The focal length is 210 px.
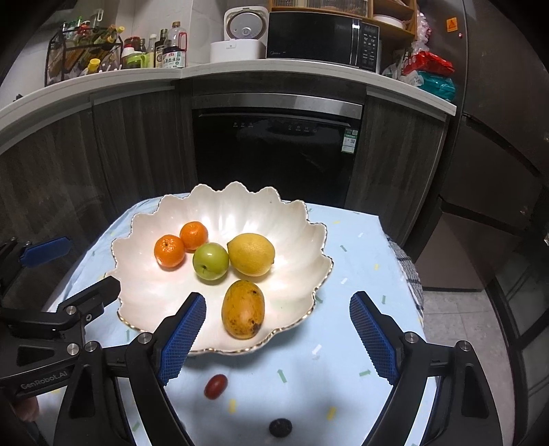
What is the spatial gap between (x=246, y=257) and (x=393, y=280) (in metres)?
0.22

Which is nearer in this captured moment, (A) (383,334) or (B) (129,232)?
(A) (383,334)

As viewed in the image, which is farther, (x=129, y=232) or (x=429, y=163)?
(x=429, y=163)

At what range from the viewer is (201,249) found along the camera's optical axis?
0.25 meters

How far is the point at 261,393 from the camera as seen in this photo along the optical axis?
16.8cm

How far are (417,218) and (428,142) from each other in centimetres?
32.7

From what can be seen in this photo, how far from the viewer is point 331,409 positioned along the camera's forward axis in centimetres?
15.2

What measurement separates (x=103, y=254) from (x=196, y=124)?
1.902 ft

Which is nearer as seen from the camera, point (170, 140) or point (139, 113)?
point (139, 113)

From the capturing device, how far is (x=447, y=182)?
1.803ft

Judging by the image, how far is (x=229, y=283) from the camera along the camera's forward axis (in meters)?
0.27

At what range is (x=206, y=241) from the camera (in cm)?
31.1

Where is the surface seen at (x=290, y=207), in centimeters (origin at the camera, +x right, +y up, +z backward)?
(2.0, 4.3, -32.1)

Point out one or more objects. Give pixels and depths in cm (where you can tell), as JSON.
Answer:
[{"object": "small red oval fruit", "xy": [216, 387], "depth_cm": 15.9}, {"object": "tablecloth", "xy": [360, 261], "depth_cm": 31.8}, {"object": "dark round fruit", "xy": [280, 427]}]

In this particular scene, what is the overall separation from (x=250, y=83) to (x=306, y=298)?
66.1 cm

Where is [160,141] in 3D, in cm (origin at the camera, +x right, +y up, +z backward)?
(-38.3, 30.9, -56.3)

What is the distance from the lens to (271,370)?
0.19m

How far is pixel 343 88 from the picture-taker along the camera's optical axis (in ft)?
1.70
